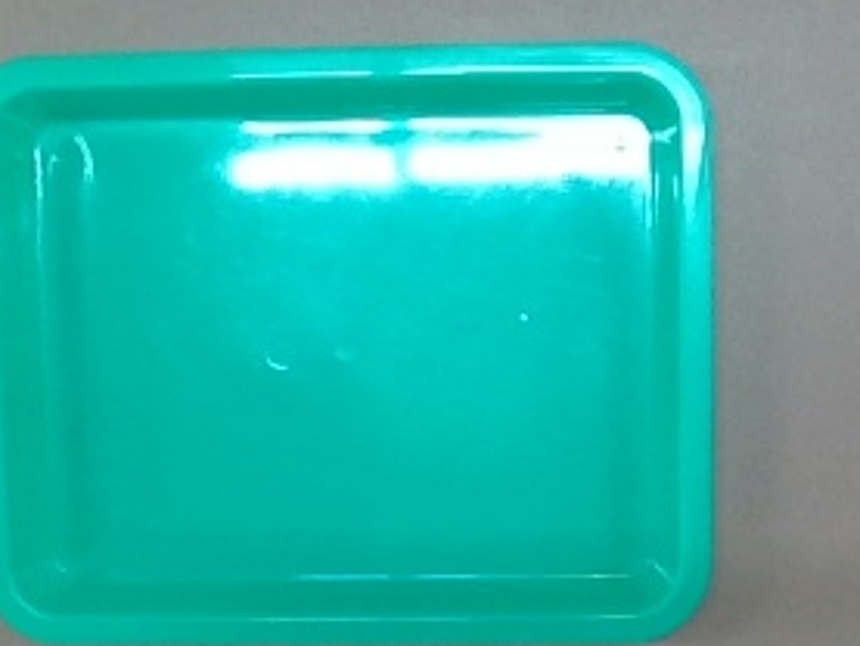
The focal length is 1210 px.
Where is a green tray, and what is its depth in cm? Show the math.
Position in the image: (339, 346)
Endpoints: (336, 51), (336, 644)
Size in the image = 644 - 51 = 593 px
Real size ≈ 26.3 cm
Distance from the camera = focal length * real size / size in the image = 1210 * 26.3 / 593 = 53.7 cm
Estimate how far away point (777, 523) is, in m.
0.57
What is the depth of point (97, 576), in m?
0.58
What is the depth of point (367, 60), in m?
0.53
